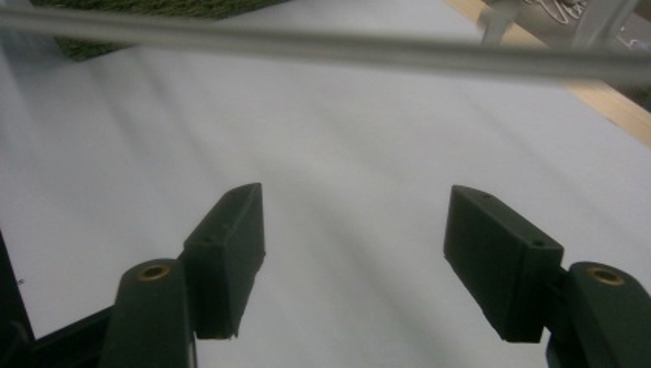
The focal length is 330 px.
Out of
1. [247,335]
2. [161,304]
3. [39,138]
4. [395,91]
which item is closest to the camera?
[161,304]

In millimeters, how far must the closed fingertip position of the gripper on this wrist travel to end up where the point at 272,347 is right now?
130

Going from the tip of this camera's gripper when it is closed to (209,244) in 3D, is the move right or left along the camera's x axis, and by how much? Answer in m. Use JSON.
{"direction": "left", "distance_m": 0.032}

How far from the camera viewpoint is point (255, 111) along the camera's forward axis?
292 millimetres

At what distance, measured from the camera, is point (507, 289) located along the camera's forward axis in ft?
0.237

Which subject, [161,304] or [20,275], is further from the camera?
[20,275]

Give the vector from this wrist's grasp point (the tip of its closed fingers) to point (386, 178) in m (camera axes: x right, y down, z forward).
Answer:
(0.040, -0.011, 0.157)

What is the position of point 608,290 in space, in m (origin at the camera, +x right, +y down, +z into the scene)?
(0.051, 0.019, 0.060)

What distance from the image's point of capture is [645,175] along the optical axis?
29.9 centimetres

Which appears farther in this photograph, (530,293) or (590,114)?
(590,114)

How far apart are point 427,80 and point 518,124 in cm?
9.6

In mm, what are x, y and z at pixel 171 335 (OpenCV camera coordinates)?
(-24, 23, 51)

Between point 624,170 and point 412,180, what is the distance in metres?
0.202

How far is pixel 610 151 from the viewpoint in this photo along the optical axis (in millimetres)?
312

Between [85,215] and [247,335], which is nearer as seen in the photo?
[247,335]

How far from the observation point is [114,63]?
0.303 m

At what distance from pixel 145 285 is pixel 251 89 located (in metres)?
0.266

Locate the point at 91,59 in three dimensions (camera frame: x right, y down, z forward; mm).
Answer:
(-213, -114, 303)

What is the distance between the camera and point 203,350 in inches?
7.57

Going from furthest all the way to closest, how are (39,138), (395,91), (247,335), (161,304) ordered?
(395,91)
(39,138)
(247,335)
(161,304)

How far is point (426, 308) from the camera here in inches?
8.58

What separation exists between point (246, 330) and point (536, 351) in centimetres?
18.3

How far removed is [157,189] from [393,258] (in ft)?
0.583

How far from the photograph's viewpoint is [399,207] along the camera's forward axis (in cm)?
25.6

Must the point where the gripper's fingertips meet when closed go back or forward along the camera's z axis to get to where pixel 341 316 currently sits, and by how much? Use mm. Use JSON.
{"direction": "forward", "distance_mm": 98}

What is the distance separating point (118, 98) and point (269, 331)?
0.755 ft

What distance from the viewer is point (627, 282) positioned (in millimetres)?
62
